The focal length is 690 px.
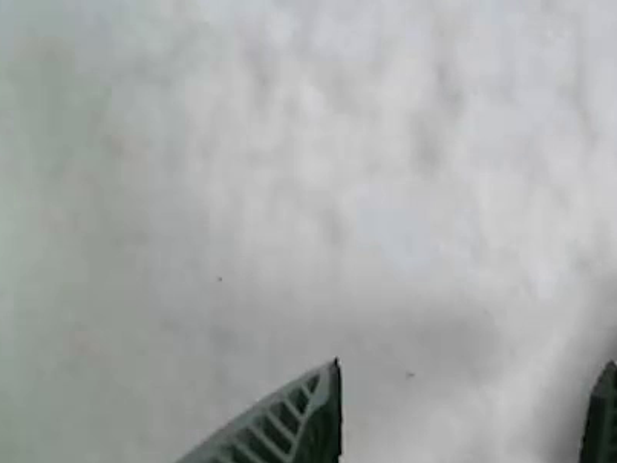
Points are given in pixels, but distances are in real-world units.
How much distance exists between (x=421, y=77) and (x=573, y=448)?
3.49 inches

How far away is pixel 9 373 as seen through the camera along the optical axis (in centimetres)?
18.2

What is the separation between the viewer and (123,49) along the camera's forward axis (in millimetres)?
181

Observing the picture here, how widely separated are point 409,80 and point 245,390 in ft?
0.27

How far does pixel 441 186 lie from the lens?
0.507ft

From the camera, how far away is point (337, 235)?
0.16m

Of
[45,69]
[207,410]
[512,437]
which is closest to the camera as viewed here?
[512,437]

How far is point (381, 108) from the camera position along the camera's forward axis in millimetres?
160

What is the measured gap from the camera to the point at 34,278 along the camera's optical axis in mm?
183

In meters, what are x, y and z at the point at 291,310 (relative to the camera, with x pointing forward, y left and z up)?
(0.162, 0.004, -0.018)

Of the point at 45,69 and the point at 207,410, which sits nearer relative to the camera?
the point at 207,410

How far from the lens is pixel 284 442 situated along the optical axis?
10.7 centimetres

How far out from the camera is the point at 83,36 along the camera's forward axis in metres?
0.18

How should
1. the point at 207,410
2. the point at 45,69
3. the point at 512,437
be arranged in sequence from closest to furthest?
the point at 512,437
the point at 207,410
the point at 45,69

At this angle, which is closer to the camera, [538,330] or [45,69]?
[538,330]

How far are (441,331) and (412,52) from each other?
2.52 inches

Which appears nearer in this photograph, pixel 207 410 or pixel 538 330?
pixel 538 330

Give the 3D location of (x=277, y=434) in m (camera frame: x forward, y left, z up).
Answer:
(0.108, 0.005, -0.032)

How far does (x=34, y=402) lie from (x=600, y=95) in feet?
0.50

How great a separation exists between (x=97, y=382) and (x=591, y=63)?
5.43 inches

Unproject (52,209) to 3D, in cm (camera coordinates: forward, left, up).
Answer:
(18.3, 6.4, 0.5)

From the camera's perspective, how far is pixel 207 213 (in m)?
0.17

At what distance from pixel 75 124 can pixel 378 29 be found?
80mm
